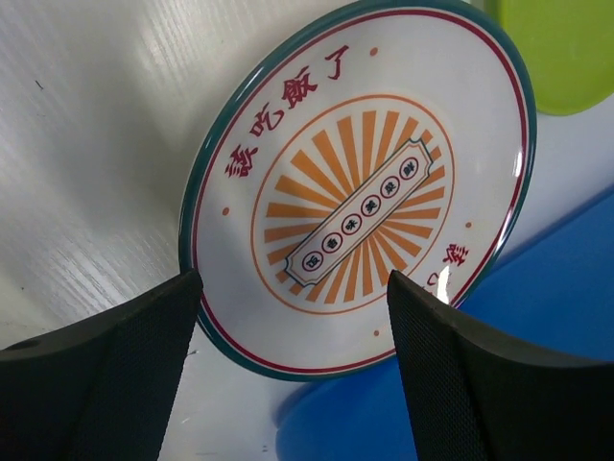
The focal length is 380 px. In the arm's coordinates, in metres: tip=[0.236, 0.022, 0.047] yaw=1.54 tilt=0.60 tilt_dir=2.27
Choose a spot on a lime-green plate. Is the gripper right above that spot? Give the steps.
Lime-green plate: pixel (563, 37)
Spot straight below the gripper: (259, 236)
Offset right in the image ≈ 0.183 m
Offset up in the image ≈ 0.084 m
Image right, in the arm's axes = (cos(yaw), sin(yaw)) = (cos(1.54), sin(1.54)) = (0.031, 1.000)
Image up, in the arm's axes = (-sin(yaw), cos(yaw)) = (-1.000, 0.031)
Move = offset right × image right + offset up × image up = 0.183 × (0.031, 1.000) + 0.084 × (-1.000, 0.031) = (-0.078, 0.186) m
Goal = tip + move = (0.236, 0.022) + (-0.078, 0.186) = (0.158, 0.208) m
Length of the move = √((-0.078)² + 0.186²) = 0.202 m
Lined up (within 0.02 m)? 0.202 ≥ 0.02, so no
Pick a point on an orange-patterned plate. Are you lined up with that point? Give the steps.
Orange-patterned plate: pixel (369, 153)
Spot straight below the gripper: (259, 236)
Offset right in the image ≈ 0.059 m
Offset up in the image ≈ 0.033 m
Image right, in the arm's axes = (cos(yaw), sin(yaw)) = (cos(1.54), sin(1.54)) = (0.031, 1.000)
Image up, in the arm's axes = (-sin(yaw), cos(yaw)) = (-1.000, 0.031)
Move = offset right × image right + offset up × image up = 0.059 × (0.031, 1.000) + 0.033 × (-1.000, 0.031) = (-0.031, 0.060) m
Goal = tip + move = (0.236, 0.022) + (-0.031, 0.060) = (0.205, 0.082) m
Length of the move = √((-0.031)² + 0.060²) = 0.068 m
Lined up (within 0.02 m)? 0.068 ≥ 0.02, so no
